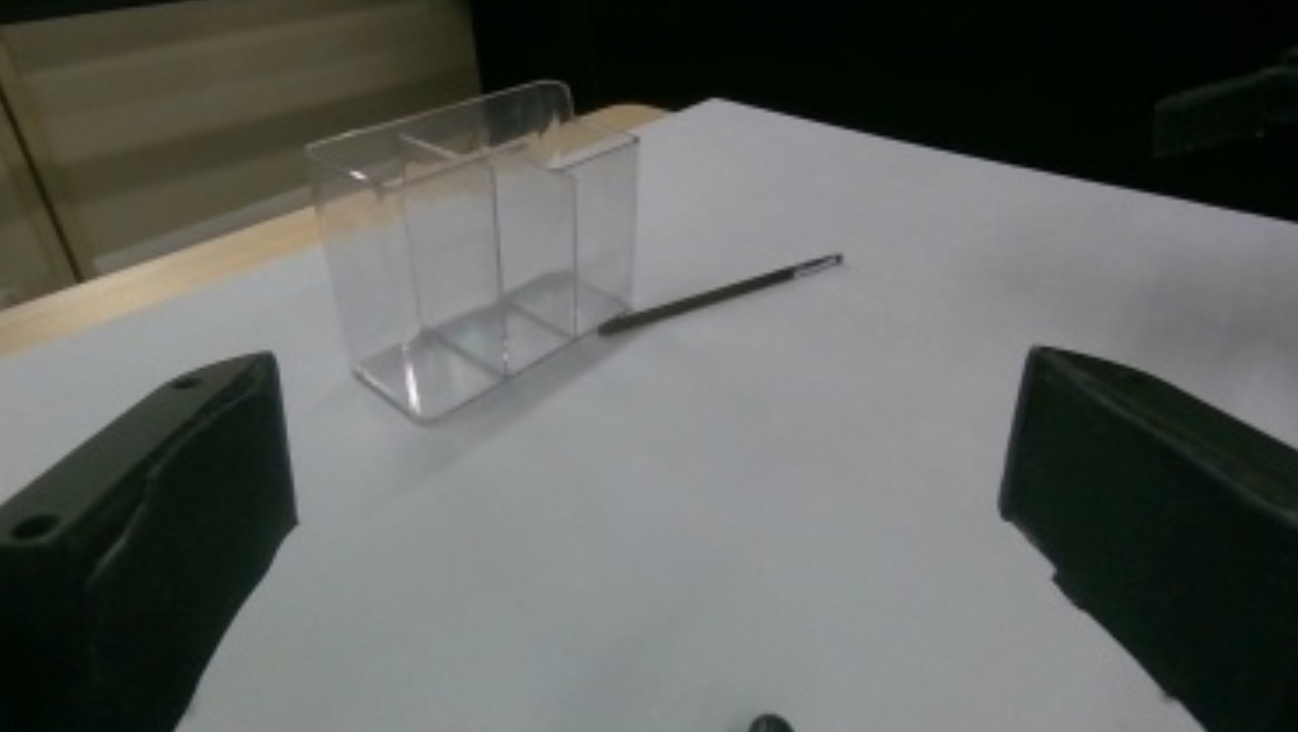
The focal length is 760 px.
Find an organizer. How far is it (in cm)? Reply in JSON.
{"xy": [474, 197], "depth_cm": 26.8}
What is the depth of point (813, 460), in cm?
27.8
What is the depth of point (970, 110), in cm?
91.6
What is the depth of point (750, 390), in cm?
31.4
